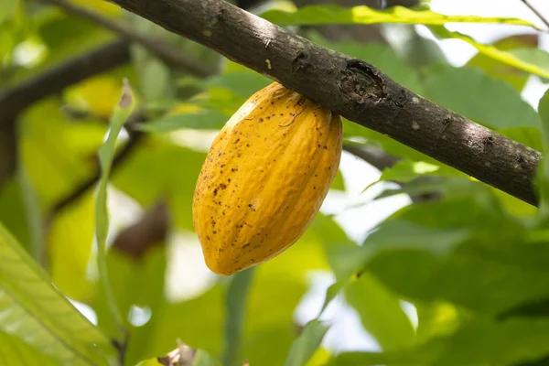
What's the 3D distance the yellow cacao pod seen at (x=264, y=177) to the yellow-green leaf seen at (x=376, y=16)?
196 mm.
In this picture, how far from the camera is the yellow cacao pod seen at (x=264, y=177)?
1006 mm.
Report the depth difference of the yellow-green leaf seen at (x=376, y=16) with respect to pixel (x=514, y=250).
294 mm.
